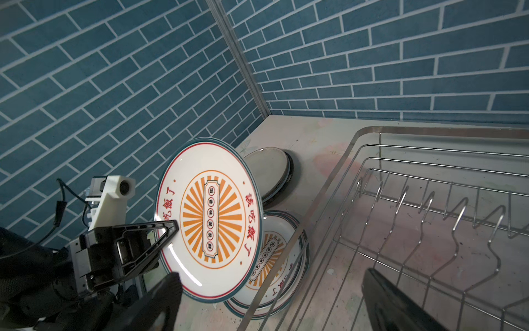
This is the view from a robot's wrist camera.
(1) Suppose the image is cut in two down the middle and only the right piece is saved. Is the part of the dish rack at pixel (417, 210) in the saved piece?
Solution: Yes
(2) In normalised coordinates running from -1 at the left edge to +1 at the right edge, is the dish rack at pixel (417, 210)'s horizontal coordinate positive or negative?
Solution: Positive
